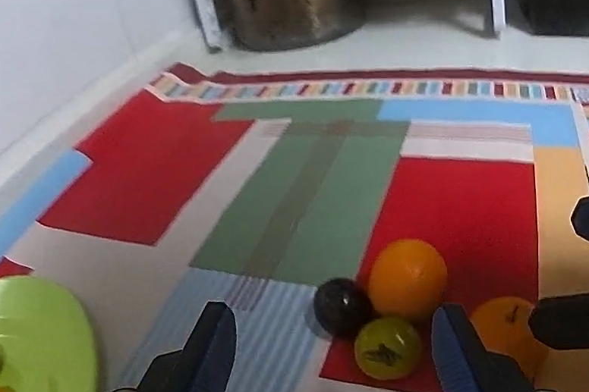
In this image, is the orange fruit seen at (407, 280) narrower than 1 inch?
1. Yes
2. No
2
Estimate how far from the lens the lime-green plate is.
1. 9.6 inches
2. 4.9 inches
1
